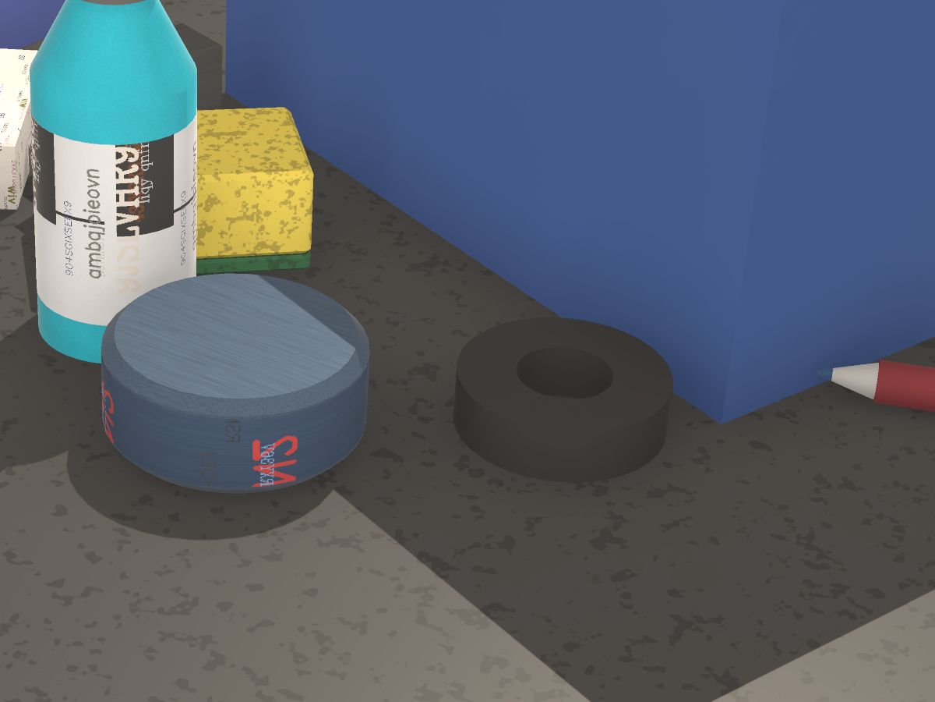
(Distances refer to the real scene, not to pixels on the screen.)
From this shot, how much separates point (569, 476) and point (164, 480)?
128 mm

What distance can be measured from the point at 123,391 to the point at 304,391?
0.056 metres

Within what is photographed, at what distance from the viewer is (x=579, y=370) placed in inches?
30.61

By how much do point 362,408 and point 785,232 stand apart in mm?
148

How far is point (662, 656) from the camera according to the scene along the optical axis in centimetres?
66.8

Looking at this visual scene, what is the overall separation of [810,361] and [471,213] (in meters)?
0.142

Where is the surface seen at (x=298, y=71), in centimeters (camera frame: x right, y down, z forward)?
(-6.7, -11.1, 92.1)

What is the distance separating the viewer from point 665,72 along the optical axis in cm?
74.8

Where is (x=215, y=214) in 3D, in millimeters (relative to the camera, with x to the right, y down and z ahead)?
(-90, -49, 826)

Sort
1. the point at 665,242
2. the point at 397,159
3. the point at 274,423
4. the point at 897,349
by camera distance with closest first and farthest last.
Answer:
the point at 274,423 → the point at 665,242 → the point at 897,349 → the point at 397,159

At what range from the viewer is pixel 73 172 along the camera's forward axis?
2.451 feet

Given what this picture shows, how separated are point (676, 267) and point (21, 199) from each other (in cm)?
26.3

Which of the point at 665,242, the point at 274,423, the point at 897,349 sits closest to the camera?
the point at 274,423

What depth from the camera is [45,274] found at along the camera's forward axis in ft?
2.548

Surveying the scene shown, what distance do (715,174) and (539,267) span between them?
0.351 feet

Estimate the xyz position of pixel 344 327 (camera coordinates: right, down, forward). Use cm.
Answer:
(-4.0, -0.8, 74.5)

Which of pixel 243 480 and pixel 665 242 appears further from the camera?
pixel 665 242

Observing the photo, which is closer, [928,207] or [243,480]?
[243,480]

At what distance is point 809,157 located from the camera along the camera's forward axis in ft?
2.429

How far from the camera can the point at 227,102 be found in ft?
3.156

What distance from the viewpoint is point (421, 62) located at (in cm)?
85.3

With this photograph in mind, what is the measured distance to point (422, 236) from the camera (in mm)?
874
